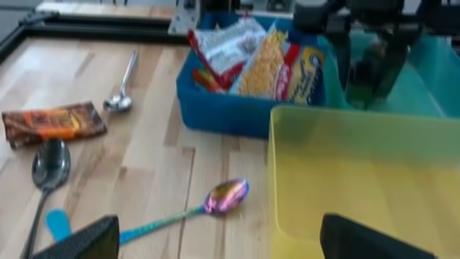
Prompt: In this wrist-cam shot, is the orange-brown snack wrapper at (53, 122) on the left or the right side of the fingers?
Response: Left

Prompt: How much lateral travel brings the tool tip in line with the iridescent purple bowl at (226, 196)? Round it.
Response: 3cm to the right

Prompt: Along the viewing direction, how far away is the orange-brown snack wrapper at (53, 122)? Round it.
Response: Approximately 44cm

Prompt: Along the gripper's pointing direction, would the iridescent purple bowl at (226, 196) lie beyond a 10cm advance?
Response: Yes

